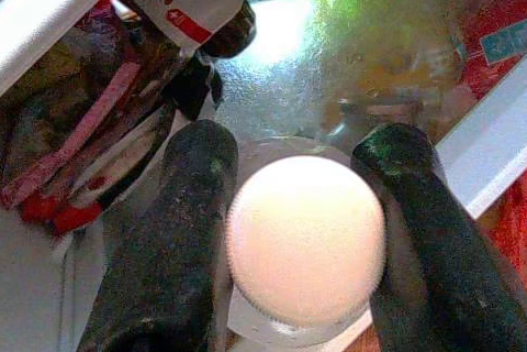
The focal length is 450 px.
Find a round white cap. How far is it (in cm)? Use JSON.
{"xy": [305, 237], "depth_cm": 7.5}
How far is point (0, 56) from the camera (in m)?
0.09
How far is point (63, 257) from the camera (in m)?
0.33
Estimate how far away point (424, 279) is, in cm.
6.2
